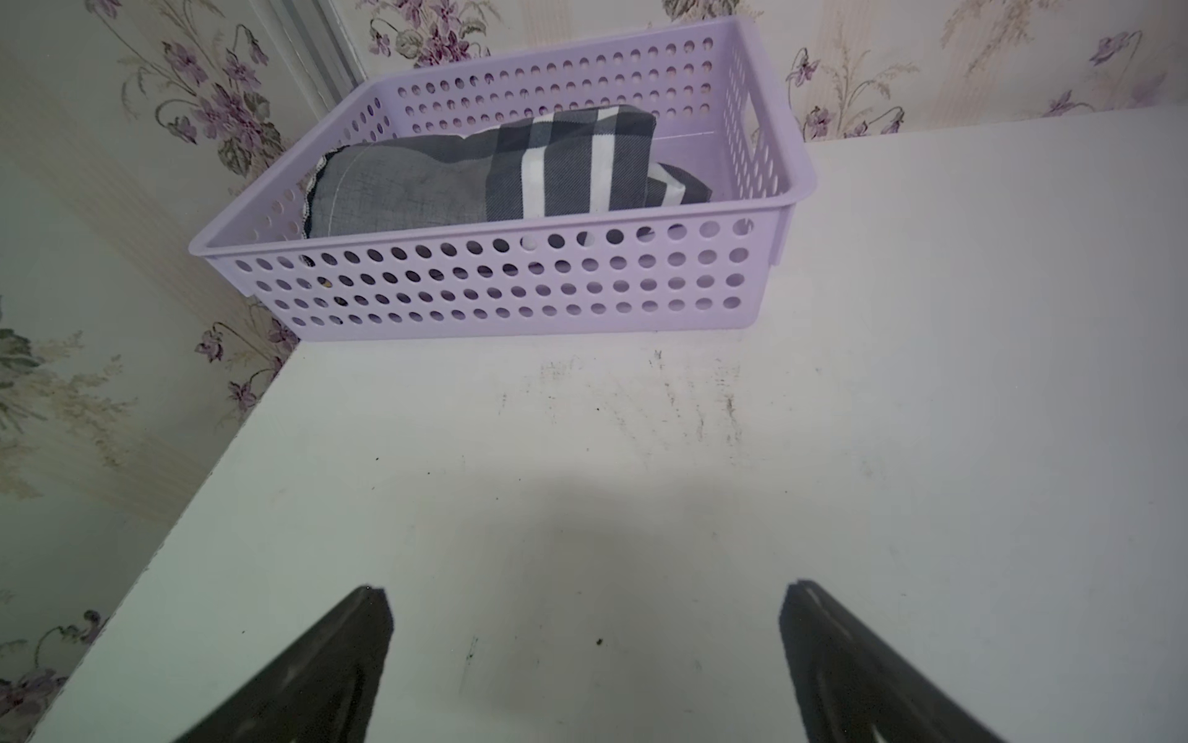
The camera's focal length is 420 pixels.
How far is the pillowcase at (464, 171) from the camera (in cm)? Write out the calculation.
Physical size ≈ 21.4 cm
Edges: (310, 186), (649, 155)
Size in the image = √((649 - 310)² + (186 - 155)²) = 340 px
Distance = focal length × physical size / size in the image = 420 × 21.4 / 340 = 26.4 cm
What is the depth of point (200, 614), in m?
0.197
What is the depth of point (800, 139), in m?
0.206
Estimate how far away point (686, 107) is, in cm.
37.3
